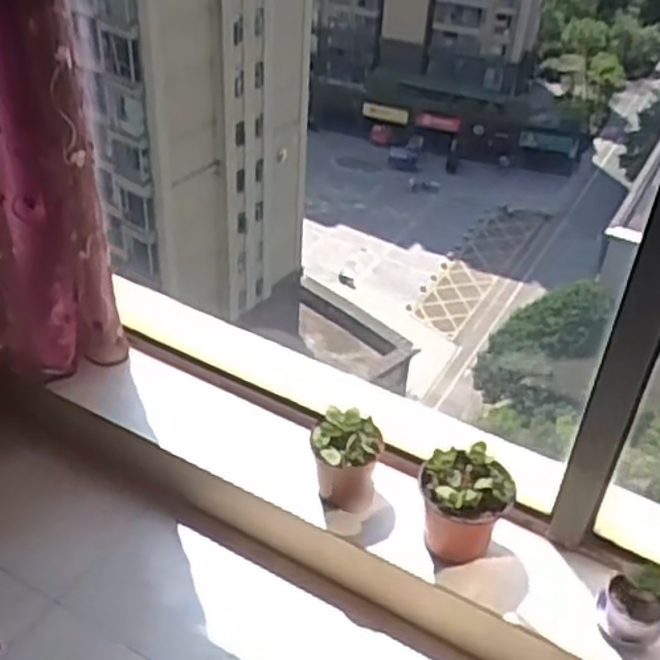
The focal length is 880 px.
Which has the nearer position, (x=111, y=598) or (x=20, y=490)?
(x=111, y=598)

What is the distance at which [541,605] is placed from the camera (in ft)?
4.262

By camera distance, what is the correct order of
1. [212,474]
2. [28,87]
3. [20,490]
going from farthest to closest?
[20,490], [212,474], [28,87]

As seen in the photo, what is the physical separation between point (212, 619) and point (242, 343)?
56.2 cm

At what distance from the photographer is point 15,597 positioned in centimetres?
138.2

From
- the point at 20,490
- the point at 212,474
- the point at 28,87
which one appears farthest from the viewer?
the point at 20,490

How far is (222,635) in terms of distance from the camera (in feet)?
4.474

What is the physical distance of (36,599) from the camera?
1.373 m

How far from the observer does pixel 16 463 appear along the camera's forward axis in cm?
161.6

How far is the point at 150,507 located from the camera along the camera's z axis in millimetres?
1523

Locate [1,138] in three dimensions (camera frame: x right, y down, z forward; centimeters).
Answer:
(-51.1, -29.9, 135.7)

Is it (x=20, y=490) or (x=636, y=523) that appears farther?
(x=20, y=490)

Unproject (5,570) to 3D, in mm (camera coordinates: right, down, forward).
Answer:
(-536, 398, 1435)

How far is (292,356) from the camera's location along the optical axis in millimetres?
1731

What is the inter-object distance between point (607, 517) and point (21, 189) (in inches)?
43.79

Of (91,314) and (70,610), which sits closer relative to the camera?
(70,610)

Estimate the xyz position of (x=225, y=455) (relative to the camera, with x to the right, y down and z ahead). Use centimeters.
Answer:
(-17.9, 21.6, 149.7)

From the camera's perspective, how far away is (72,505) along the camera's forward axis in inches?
61.32

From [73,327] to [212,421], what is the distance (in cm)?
30.5

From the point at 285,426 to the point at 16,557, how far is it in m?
0.505

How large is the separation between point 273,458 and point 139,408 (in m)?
0.257

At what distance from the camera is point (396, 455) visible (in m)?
1.466

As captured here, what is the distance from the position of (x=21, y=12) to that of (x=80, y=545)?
0.841 meters
